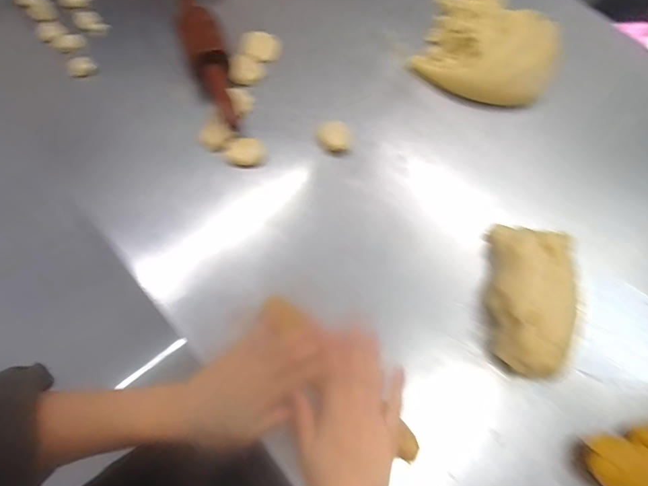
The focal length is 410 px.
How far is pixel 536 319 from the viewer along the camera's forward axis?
40.8 centimetres

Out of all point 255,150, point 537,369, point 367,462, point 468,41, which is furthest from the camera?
point 468,41

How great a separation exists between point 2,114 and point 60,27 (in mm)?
1029

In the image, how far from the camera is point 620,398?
1.373 ft

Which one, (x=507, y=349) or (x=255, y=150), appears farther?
(x=255, y=150)

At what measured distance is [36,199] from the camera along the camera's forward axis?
4.561ft

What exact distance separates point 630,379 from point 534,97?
0.400 metres

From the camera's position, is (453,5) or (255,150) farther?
(453,5)

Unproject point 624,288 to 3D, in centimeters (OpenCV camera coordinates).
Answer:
(34.2, 5.2, 47.4)

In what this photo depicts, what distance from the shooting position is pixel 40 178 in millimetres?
1367

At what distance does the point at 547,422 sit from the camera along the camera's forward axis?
42.3 centimetres

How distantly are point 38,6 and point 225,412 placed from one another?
661mm

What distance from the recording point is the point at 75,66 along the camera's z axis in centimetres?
55.4

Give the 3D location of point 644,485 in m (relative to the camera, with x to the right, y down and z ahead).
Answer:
(0.294, 0.222, 0.379)

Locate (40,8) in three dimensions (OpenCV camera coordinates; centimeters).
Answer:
(-42.9, -35.4, 62.3)

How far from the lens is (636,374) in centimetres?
43.3

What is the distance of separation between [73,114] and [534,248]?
1476 millimetres

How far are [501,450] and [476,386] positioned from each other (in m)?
0.066

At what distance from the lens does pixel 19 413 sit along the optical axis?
0.326 metres

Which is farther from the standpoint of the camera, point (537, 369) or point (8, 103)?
point (8, 103)

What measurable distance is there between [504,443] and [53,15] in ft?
2.803

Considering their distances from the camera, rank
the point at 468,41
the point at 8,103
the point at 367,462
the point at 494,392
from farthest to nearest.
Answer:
the point at 8,103
the point at 468,41
the point at 494,392
the point at 367,462

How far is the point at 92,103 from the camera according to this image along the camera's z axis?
1379 millimetres
